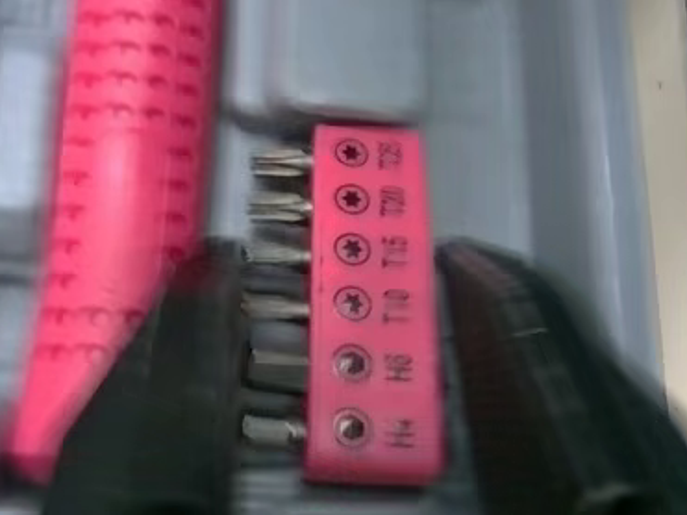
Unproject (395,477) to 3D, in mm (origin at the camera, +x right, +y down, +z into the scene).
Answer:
(6, 26, 86)

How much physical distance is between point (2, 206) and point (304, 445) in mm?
52

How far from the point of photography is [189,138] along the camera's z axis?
9.7 centimetres

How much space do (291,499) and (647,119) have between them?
88 millimetres

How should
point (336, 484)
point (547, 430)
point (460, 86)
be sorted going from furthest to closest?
point (460, 86) → point (336, 484) → point (547, 430)

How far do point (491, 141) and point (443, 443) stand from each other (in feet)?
0.166

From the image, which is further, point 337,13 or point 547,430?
point 337,13

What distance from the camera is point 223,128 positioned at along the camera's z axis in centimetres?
10.7

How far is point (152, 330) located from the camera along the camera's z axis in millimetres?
71

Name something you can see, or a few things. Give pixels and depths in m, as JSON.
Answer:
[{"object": "pink-handled driver", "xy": [123, 115], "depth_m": 0.093}, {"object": "bit holder", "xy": [373, 310], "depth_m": 0.091}]

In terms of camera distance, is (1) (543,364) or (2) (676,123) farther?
(2) (676,123)

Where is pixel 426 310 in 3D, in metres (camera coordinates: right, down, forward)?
(0.010, 0.006, 0.090)

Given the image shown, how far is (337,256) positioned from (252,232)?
1.4 centimetres

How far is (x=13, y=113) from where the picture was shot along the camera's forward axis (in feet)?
0.327

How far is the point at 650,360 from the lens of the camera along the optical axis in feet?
0.324

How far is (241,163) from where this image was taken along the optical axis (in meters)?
0.106

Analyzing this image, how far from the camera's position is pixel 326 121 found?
10.2 cm

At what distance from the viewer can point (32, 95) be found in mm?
101
